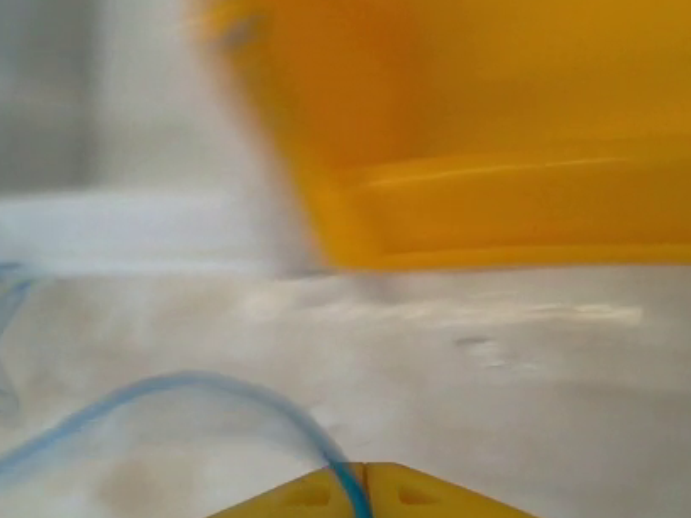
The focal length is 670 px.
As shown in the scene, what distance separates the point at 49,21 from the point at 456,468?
191 mm

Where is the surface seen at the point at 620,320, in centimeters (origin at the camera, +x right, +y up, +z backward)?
(6.3, -1.4, -15.2)

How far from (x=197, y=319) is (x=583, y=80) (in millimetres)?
130

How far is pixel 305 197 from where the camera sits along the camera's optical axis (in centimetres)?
13.4

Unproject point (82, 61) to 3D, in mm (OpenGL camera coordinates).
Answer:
(-92, 69, -231)

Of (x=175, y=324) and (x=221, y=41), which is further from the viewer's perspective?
(x=175, y=324)

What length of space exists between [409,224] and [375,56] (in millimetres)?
47

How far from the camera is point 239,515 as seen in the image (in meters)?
0.075

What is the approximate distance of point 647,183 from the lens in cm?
11.2

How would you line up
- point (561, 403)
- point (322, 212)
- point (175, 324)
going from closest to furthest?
point (322, 212)
point (561, 403)
point (175, 324)

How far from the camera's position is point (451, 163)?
0.410 ft

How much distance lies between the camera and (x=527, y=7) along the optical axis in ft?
0.530

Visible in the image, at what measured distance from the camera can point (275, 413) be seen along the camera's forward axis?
19.3 centimetres

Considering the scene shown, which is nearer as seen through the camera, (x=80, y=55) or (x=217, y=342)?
(x=217, y=342)

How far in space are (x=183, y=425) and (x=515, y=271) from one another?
0.113 m

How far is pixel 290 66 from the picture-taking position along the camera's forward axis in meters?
0.125

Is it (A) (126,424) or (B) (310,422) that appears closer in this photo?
(B) (310,422)

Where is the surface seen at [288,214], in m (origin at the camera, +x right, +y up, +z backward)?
(-0.012, 0.009, -0.141)

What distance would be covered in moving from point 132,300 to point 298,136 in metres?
0.119

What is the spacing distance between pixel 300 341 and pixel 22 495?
0.129 meters

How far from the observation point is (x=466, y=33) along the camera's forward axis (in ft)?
0.552

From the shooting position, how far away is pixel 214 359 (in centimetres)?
20.4

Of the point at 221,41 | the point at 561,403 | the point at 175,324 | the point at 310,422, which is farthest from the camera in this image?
the point at 175,324
